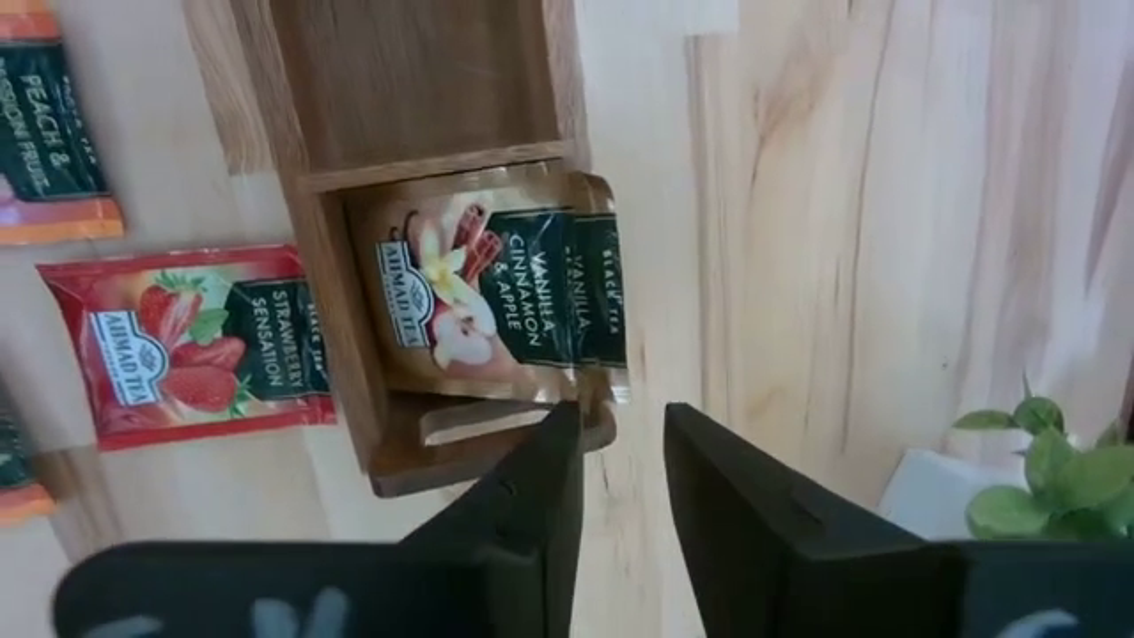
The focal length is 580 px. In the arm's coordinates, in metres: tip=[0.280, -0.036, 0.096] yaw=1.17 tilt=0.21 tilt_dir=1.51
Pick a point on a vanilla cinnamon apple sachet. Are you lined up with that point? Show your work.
Vanilla cinnamon apple sachet: pixel (488, 302)
Going straight down, the gripper lands at: (576, 345)
Gap right in the image: about -0.021 m
Gap up in the image: about 0.009 m
Image right, in the arm's axes = (cos(yaw), sin(yaw)) = (cos(1.17), sin(1.17)) = (0.390, 0.921)
Image up, in the arm's axes = (-sin(yaw), cos(yaw)) = (-0.921, 0.390)
Move = gap right * image right + gap up * image up = -0.021 * (0.390, 0.921) + 0.009 * (-0.921, 0.390) = (-0.016, -0.016) m
Goal = tip + move = (0.280, -0.036) + (-0.016, -0.016) = (0.264, -0.052) m
Length of the move = sqrt((-0.016)^2 + (-0.016)^2) = 0.023 m
Lined up (within 0.02 m)? 0.023 >= 0.02, so no
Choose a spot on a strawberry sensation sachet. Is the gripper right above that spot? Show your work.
Strawberry sensation sachet: pixel (186, 346)
Going straight down, the gripper lands at: (576, 345)
Gap right in the image: about -0.116 m
Gap up in the image: about -0.012 m
Image right, in the arm's axes = (cos(yaw), sin(yaw)) = (cos(1.17), sin(1.17)) = (0.390, 0.921)
Image up, in the arm's axes = (-sin(yaw), cos(yaw)) = (-0.921, 0.390)
Move = gap right * image right + gap up * image up = -0.116 * (0.390, 0.921) + (-0.012) * (-0.921, 0.390) = (-0.034, -0.112) m
Goal = tip + move = (0.280, -0.036) + (-0.034, -0.112) = (0.246, -0.148) m
Length of the move = sqrt((-0.034)^2 + (-0.112)^2) = 0.117 m
Lined up (within 0.02 m)? 0.117 >= 0.02, so no
